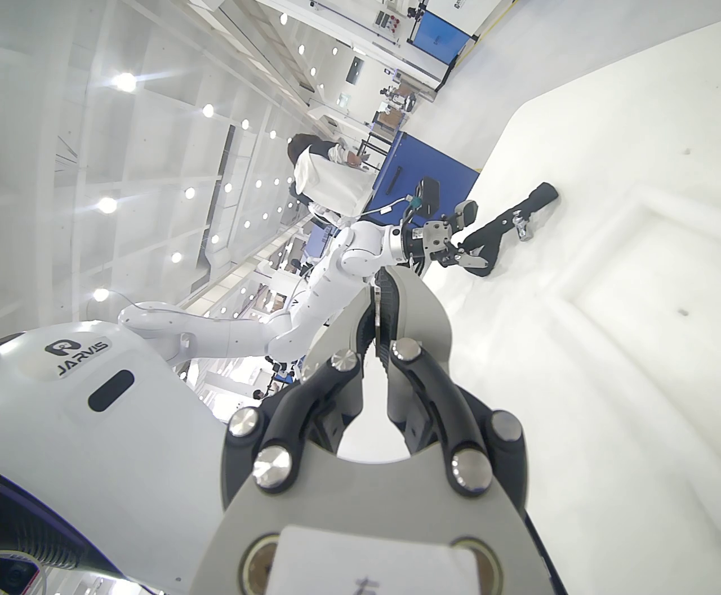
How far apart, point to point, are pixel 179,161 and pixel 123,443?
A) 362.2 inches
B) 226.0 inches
B)
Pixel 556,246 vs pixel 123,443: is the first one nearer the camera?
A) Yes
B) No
B)
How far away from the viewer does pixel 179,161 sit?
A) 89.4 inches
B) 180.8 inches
B)
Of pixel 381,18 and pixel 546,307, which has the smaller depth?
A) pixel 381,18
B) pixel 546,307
B)
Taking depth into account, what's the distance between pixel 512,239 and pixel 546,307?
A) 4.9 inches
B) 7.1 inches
B)
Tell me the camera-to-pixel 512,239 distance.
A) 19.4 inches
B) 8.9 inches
A)
